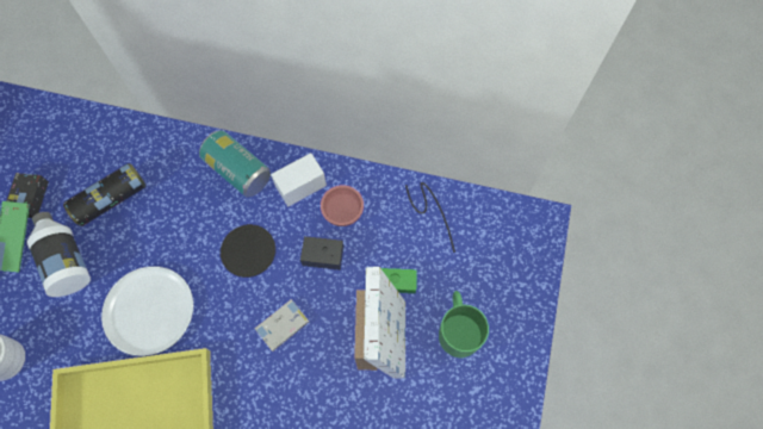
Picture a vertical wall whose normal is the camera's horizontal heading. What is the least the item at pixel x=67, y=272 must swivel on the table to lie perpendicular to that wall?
29°
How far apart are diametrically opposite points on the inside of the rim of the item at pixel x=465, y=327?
7.1 cm
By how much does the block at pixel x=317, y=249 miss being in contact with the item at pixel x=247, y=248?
5.0 cm
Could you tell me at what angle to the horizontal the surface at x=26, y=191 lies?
0°
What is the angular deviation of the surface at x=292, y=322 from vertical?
89°
